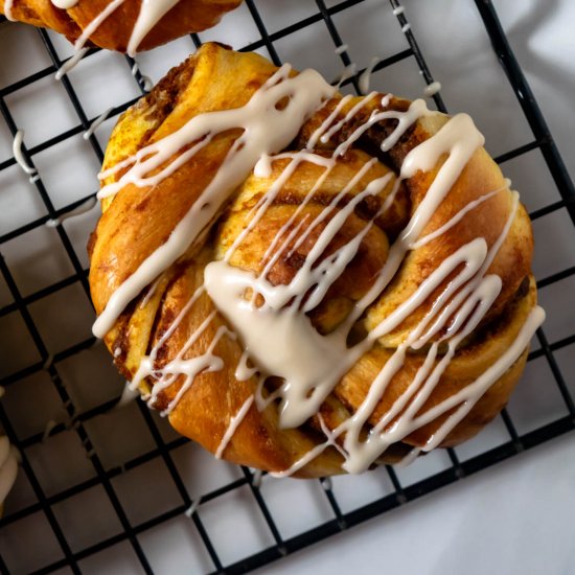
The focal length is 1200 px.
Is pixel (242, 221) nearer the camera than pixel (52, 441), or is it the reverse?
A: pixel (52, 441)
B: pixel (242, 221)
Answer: B: pixel (242, 221)
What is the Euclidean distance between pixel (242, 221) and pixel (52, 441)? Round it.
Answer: 4in
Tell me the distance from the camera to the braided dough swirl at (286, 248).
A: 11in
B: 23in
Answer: A: 11in
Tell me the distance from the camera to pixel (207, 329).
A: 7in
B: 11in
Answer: B: 11in
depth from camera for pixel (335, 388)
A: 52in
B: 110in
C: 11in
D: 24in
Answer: C: 11in
